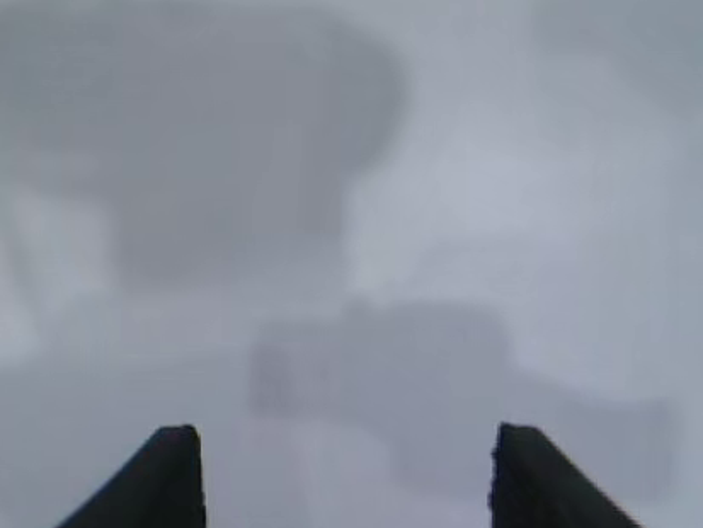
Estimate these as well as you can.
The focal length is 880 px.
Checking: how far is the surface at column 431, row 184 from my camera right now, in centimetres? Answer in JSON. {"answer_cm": 16.7}
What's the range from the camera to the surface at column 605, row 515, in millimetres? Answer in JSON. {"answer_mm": 95}
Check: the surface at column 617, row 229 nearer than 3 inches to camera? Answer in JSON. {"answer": false}
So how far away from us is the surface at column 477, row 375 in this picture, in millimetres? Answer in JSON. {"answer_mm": 165}
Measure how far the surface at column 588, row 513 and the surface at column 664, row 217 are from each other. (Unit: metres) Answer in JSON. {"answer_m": 0.087}
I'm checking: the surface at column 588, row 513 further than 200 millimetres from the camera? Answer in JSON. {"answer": false}
